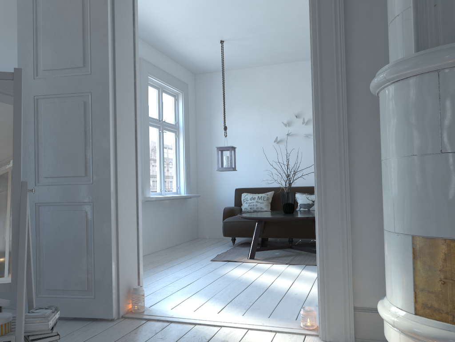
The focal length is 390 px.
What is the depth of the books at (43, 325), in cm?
200.8
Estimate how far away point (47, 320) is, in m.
1.987
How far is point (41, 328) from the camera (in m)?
2.002
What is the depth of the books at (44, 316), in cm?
200.6
